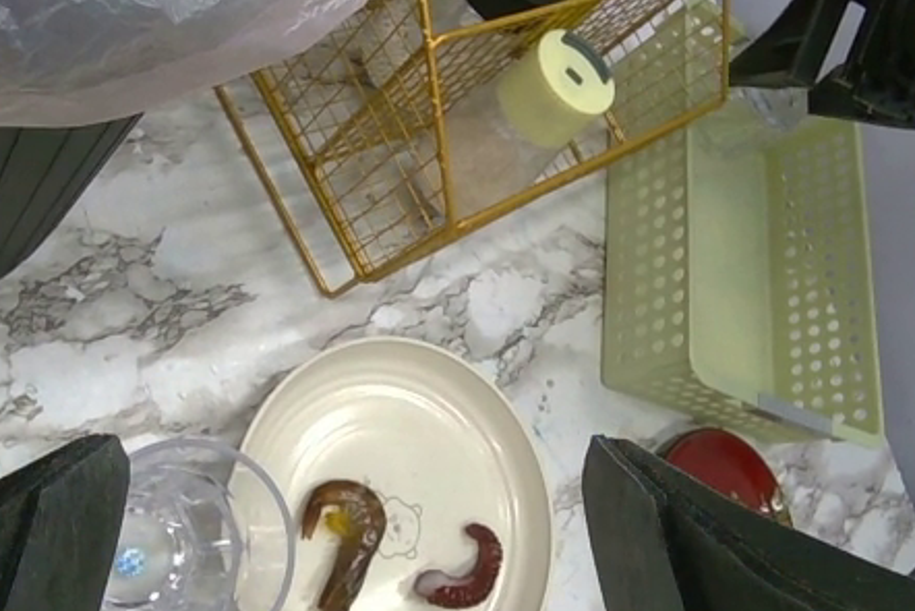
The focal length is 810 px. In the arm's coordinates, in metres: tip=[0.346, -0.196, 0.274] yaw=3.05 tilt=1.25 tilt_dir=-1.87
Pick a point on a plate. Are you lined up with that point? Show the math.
Plate: at (390, 415)
Going straight down, the gripper lands at: (74, 554)
Offset right in the image ≈ 0.161 m
Offset up in the image ≈ 0.083 m
Image right, in the arm's axes = (cos(yaw), sin(yaw)) = (cos(3.05), sin(3.05)) = (-0.996, 0.091)
Image up, in the arm's axes = (-sin(yaw), cos(yaw)) = (-0.091, -0.996)
Move = offset right × image right + offset up × image up = 0.161 × (-0.996, 0.091) + 0.083 × (-0.091, -0.996) = (-0.168, -0.068) m
Target = tip + move = (0.346, -0.196) + (-0.168, -0.068) = (0.178, -0.264) m
Length of the move = √((-0.168)² + (-0.068)²) = 0.181 m
Lined up (within 0.02 m)? 0.181 ≥ 0.02, so no
